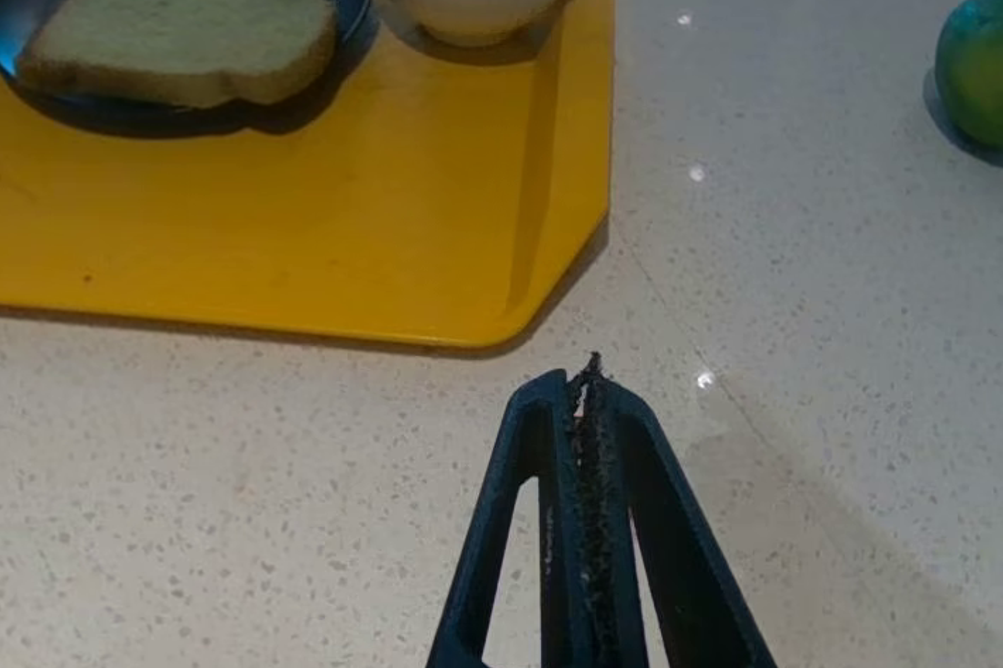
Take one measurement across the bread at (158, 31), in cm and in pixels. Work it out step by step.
Physical size ~ 14.0 cm
Edges: (47, 20), (334, 50)
Size in the image = sqrt((334 - 47)**2 + (50 - 20)**2) = 289 px
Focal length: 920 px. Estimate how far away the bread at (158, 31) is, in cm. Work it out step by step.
Distance from the camera = focal length * physical size / size in the image = 920 * 14.0 / 289 = 44.6 cm
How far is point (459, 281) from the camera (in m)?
0.40
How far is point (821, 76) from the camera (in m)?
0.48
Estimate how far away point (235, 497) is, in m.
0.34
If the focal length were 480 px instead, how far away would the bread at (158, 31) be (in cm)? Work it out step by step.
Distance from the camera = focal length * physical size / size in the image = 480 * 14.0 / 289 = 23.3 cm
